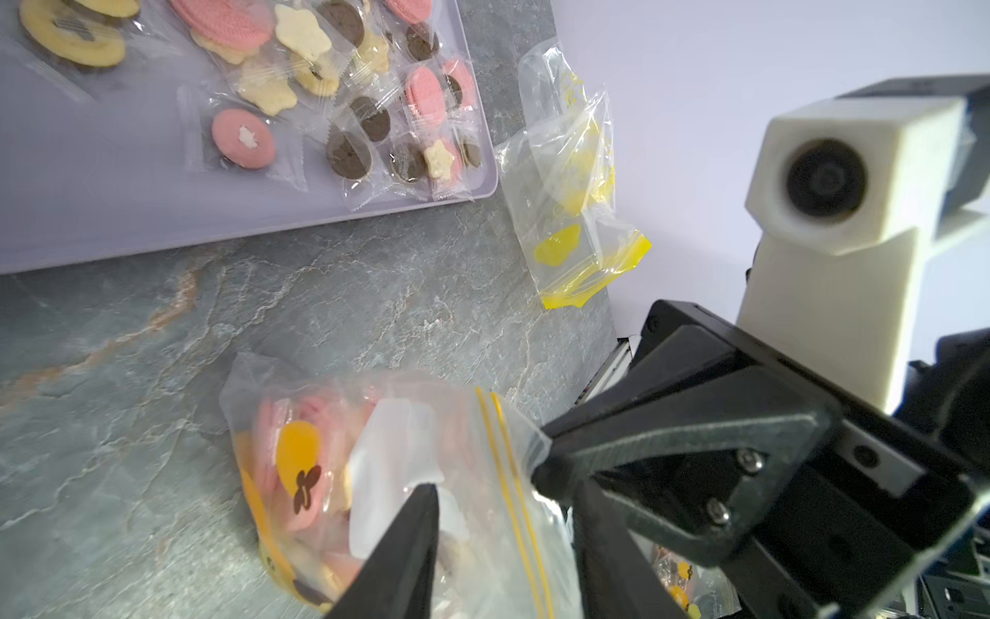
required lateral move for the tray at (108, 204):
Left
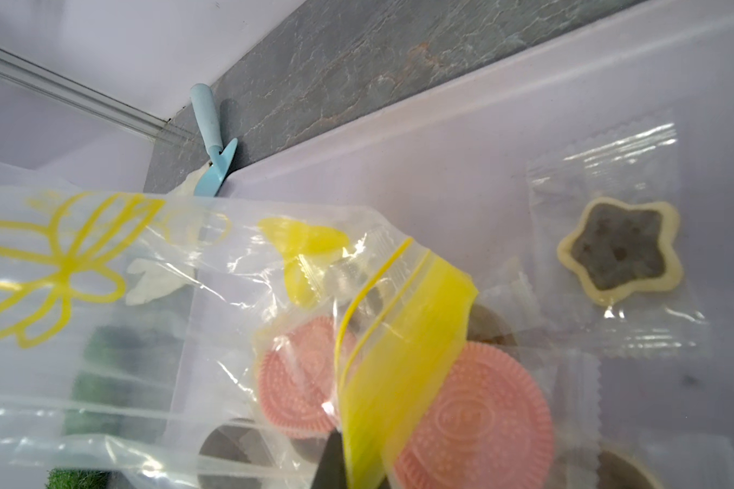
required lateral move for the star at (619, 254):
Right
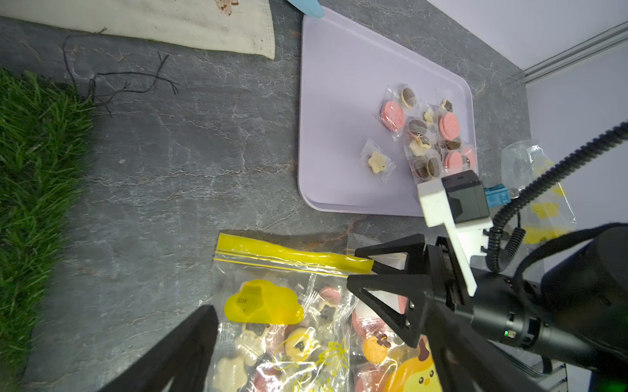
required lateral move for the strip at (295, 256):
Left
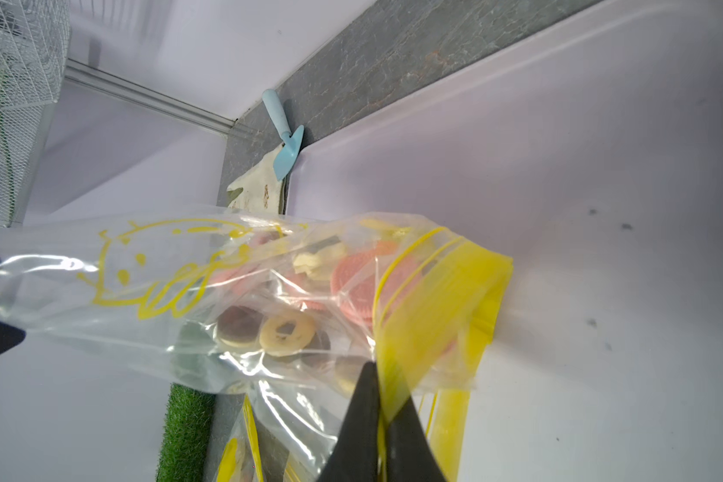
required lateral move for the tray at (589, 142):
Right
